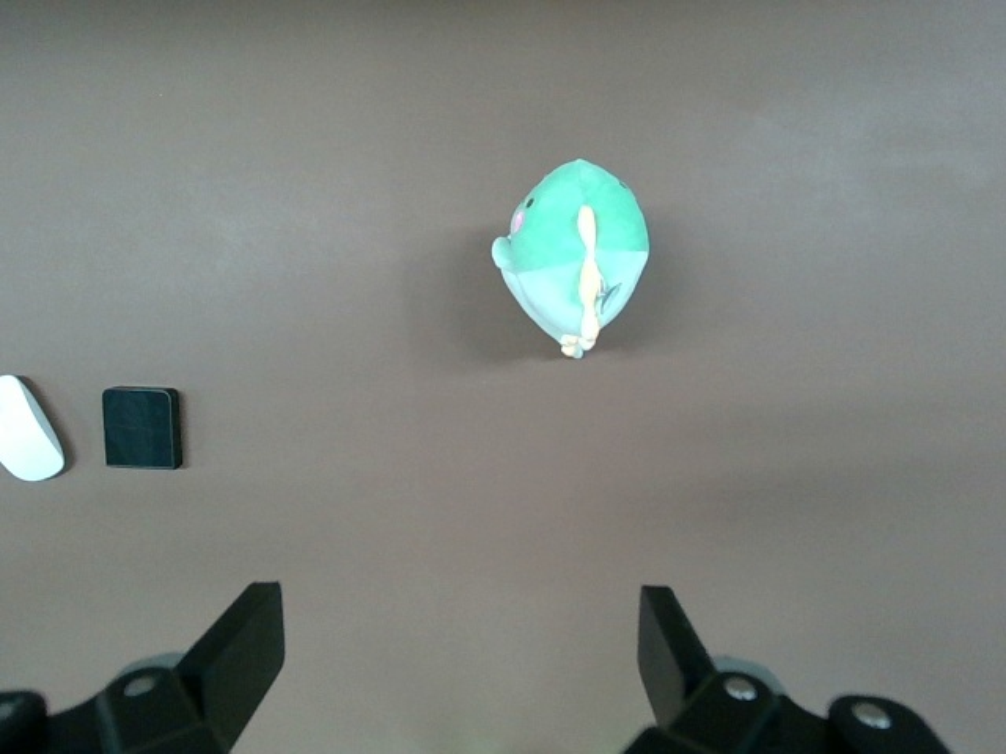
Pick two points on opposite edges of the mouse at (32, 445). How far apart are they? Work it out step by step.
Real size ≈ 9.2 cm
Edges: (32, 395), (32, 481)
Size in pixels = 481 - 395 = 86 px
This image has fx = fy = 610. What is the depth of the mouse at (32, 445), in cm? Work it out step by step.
Distance from the camera = focal length * real size / size in pixels = 610 * 9.2 / 86 = 65.3 cm
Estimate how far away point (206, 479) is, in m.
0.640
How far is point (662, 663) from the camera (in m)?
0.127
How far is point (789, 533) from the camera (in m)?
0.633
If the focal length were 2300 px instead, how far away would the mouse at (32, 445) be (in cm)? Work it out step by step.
Distance from the camera = focal length * real size / size in pixels = 2300 * 9.2 / 86 = 246.0 cm
